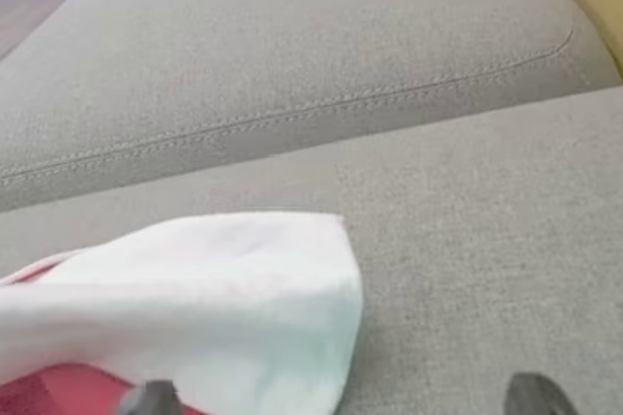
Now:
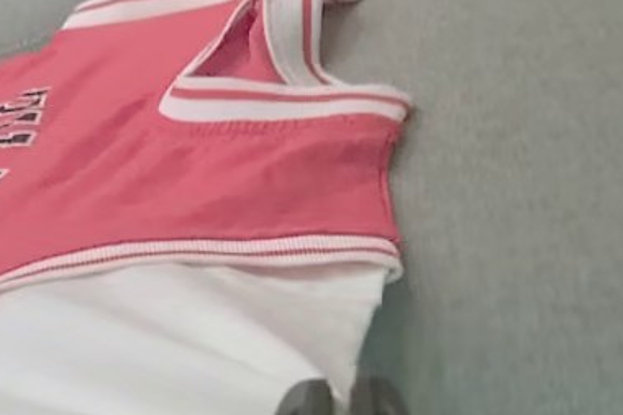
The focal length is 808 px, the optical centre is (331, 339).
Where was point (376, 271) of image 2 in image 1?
out of view
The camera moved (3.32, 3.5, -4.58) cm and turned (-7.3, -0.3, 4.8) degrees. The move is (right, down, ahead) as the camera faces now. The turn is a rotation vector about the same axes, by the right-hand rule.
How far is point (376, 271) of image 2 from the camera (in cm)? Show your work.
Match in image 1: out of view, so can't triangulate
Depth by eye ≈ 19.6 cm
